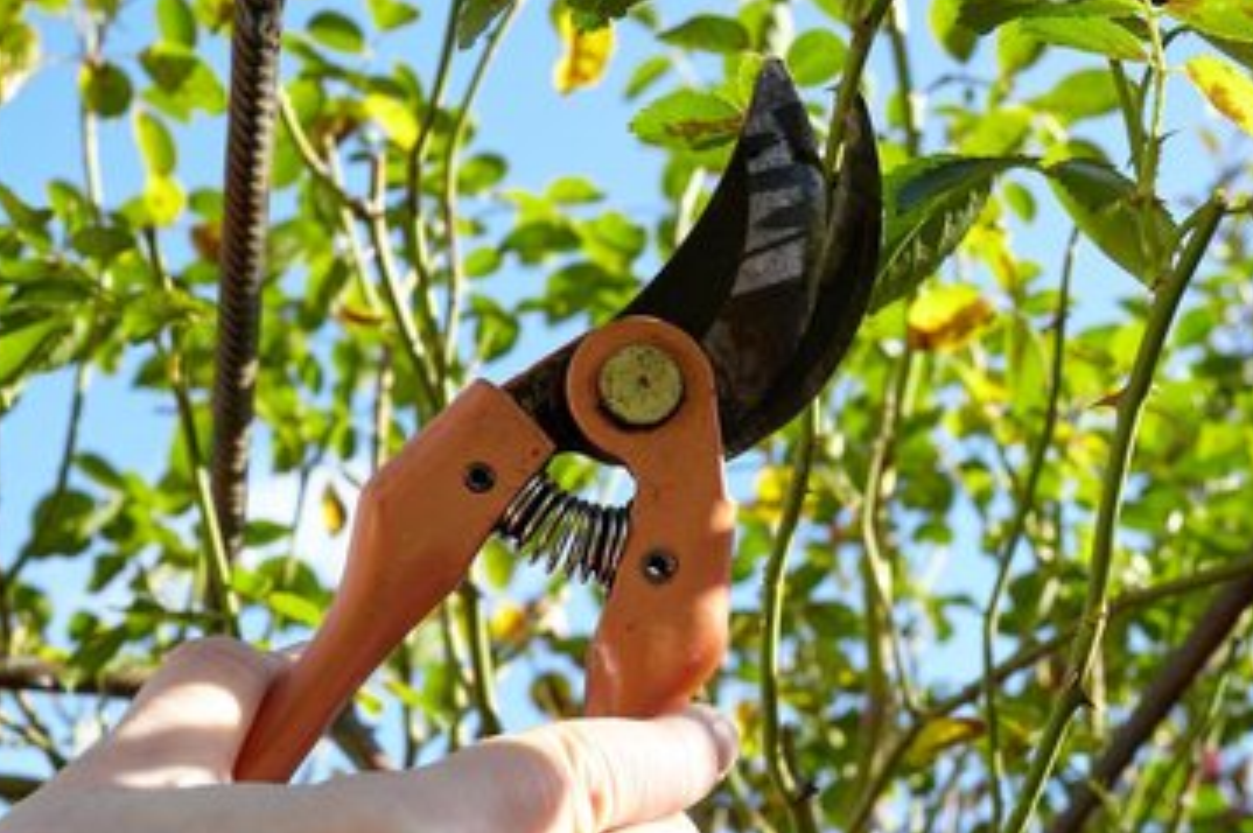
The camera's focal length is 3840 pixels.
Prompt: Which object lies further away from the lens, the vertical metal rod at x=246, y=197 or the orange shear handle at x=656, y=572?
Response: the vertical metal rod

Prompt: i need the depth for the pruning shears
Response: about 64.0 centimetres

